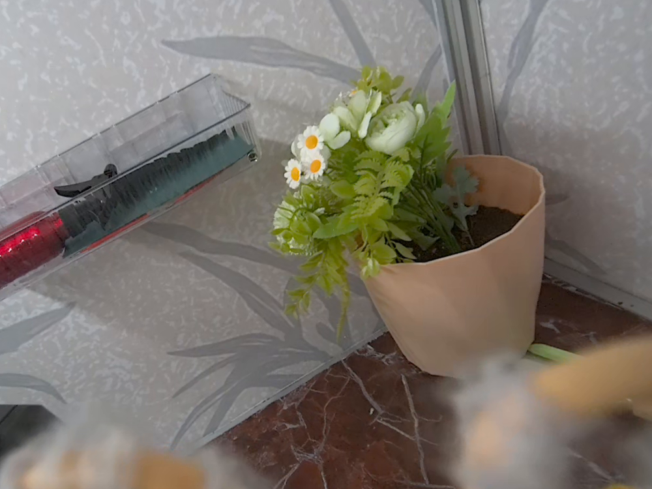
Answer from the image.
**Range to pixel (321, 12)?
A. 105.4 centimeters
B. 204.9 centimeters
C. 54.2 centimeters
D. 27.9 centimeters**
C.

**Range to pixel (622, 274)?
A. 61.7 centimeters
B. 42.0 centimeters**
A.

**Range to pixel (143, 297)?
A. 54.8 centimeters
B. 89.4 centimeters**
A.

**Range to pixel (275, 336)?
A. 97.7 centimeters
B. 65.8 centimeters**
B.

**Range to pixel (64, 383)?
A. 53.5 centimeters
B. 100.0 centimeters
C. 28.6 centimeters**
A.

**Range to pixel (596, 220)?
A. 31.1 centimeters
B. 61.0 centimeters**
B.

